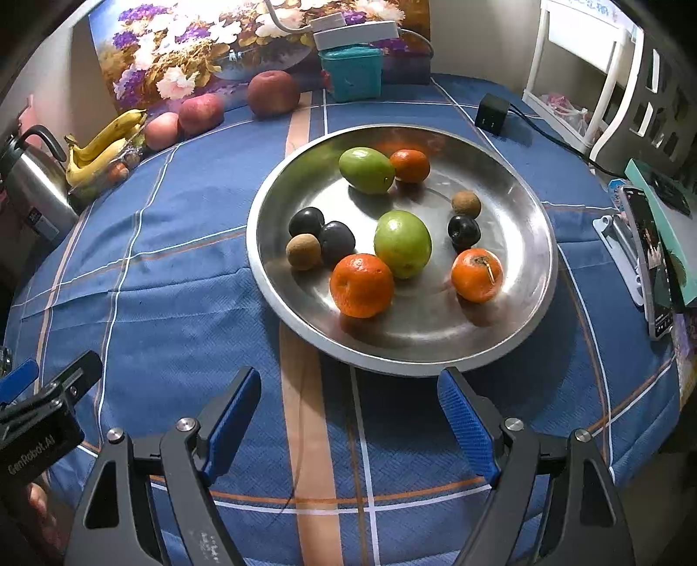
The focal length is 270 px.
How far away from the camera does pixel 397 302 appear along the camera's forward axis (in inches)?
6.92

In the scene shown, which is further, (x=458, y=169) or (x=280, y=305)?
(x=458, y=169)

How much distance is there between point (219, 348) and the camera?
0.17m

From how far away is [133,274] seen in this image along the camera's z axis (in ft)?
0.69

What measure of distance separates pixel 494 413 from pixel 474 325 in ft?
0.32

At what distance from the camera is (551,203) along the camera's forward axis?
8.01 inches

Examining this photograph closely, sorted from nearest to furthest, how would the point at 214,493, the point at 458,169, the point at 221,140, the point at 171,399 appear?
the point at 214,493 → the point at 171,399 → the point at 458,169 → the point at 221,140

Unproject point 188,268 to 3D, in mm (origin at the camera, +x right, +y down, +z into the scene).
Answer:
(-139, -27, 203)

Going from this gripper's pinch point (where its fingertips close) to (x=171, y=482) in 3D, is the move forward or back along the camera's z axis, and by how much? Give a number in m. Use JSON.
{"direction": "back", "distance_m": 0.085}

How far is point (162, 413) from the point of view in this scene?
15.2 cm

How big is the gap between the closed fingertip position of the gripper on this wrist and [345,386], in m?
0.03

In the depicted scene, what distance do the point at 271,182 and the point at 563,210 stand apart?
28.7cm

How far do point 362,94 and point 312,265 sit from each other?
29.4 centimetres

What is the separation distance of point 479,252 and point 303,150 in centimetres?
16.8

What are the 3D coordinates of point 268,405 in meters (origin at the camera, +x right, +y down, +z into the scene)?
(-0.049, 0.066, 0.153)

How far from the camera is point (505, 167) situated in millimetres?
185

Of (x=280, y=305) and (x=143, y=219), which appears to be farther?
(x=143, y=219)

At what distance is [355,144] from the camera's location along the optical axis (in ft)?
0.73

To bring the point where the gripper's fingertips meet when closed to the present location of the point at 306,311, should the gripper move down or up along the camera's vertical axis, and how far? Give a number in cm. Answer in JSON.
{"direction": "up", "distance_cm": 2.9}

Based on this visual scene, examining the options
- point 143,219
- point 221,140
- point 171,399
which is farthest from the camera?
point 221,140

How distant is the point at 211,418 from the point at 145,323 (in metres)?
0.17

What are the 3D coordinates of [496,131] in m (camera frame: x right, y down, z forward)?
(0.192, -0.216, 0.254)

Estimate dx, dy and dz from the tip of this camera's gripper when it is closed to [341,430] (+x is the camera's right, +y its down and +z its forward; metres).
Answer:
(-0.004, 0.040, 0.014)

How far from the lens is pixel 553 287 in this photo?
0.14m

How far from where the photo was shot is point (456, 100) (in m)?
0.30

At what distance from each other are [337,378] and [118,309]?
8.91 inches

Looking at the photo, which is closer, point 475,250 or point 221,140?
point 475,250
